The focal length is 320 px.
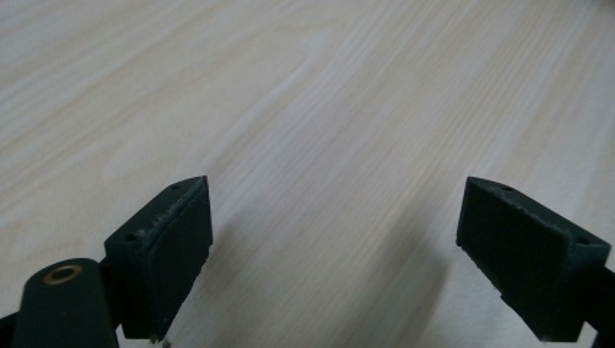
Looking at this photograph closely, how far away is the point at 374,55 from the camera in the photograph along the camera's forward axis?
0.148 m

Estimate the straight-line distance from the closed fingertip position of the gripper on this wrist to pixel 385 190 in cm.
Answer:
2.1

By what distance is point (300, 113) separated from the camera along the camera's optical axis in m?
0.133

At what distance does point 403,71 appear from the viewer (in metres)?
0.145

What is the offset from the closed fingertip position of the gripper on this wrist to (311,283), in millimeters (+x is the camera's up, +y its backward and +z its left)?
(-29, 9, 8)

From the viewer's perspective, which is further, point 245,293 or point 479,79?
point 479,79

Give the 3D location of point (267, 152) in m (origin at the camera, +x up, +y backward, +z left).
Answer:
(0.008, -0.124, 0.016)

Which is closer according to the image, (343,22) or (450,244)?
(450,244)

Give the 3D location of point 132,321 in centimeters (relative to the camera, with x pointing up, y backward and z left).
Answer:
(-3.0, -6.5, 3.6)

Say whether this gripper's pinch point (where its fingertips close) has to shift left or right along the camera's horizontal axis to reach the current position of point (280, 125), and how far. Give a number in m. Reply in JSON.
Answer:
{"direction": "left", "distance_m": 0.021}

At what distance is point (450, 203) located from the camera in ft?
0.388

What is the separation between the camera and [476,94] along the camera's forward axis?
5.56 inches

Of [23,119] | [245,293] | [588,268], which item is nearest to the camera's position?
[588,268]

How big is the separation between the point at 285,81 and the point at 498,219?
9.9 centimetres

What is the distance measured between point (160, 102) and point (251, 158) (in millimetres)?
48

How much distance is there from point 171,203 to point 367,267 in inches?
2.63

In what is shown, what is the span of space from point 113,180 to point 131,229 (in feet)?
0.210

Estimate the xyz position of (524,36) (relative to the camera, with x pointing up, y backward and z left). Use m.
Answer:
(0.070, -0.159, -0.110)

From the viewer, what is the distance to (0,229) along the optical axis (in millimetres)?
108

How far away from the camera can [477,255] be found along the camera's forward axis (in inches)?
3.44

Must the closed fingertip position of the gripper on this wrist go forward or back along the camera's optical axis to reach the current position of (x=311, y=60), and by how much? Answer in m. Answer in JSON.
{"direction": "forward", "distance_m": 0.032}

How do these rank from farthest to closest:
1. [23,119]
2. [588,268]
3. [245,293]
[23,119] > [245,293] > [588,268]

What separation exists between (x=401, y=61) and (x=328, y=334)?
4.74 inches

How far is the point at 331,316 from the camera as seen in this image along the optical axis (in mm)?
101

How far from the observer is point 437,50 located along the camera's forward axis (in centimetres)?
15.2

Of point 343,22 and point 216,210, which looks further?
point 343,22

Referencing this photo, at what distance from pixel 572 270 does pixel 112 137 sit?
0.489ft
